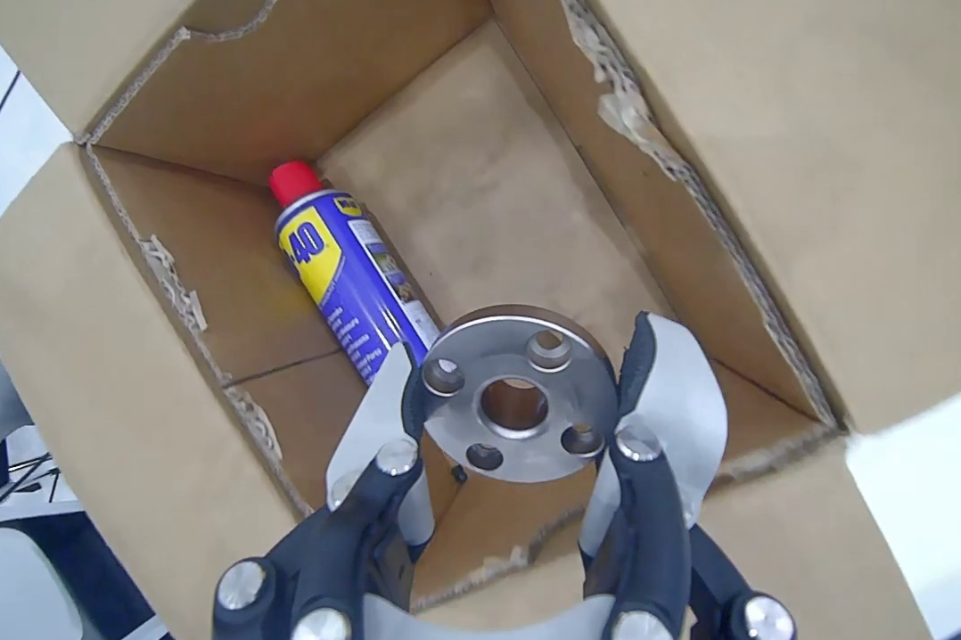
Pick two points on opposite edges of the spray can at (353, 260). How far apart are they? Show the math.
Real span ≈ 6.1 cm
Endpoints: (307, 289), (383, 242)
Span in the image = √((383 - 307)² + (289 - 242)²) = 89 px
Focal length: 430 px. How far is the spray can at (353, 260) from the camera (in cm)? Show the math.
Distance from the camera = focal length × real span / span in the image = 430 × 6.1 / 89 = 29.5 cm
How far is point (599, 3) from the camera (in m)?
0.147
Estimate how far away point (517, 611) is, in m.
0.199
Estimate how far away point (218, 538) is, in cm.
21.4
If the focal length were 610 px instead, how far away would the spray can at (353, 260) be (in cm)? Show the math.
Distance from the camera = focal length × real span / span in the image = 610 × 6.1 / 89 = 41.8 cm
